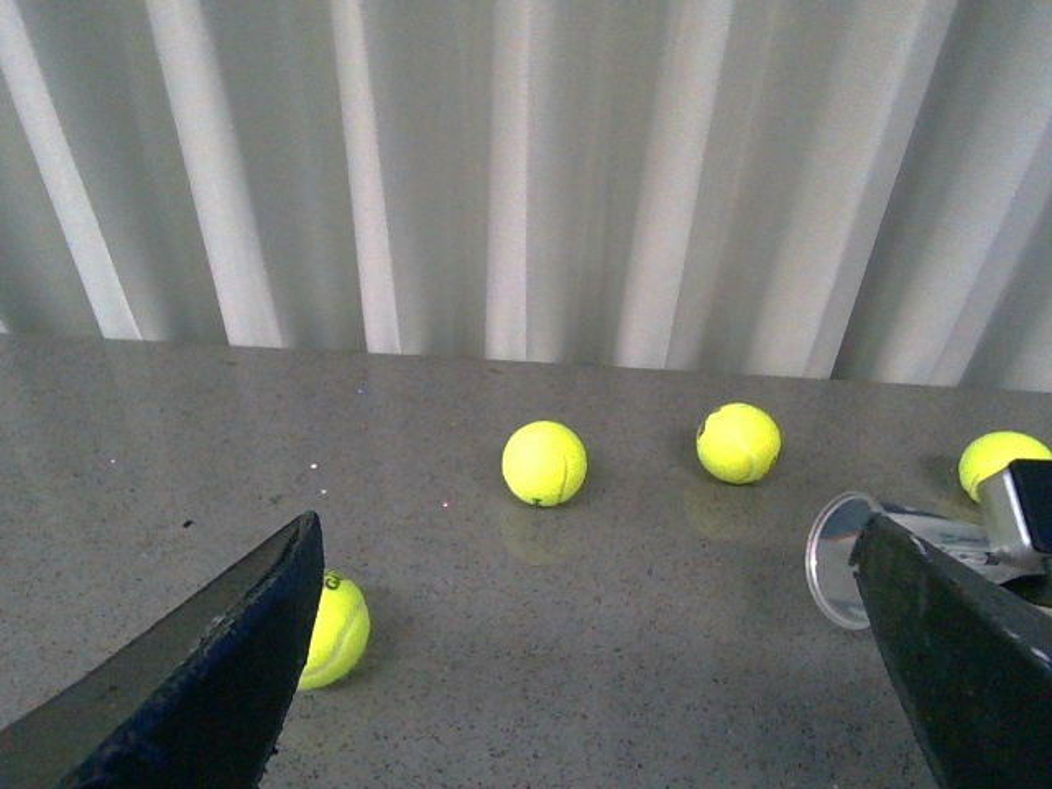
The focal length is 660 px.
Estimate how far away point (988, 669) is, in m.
0.075
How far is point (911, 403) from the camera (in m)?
0.718
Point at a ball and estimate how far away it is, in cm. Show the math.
Location: (332, 628)
Edges: (328, 684), (352, 581)
Apparent span = √((352 − 328)² + (684 − 581)²) = 106 px
True span ≈ 5.7 cm
Distance from the camera = focal length × true span / apparent span = 660 × 5.7 / 106 = 35.5 cm
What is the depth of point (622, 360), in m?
0.748
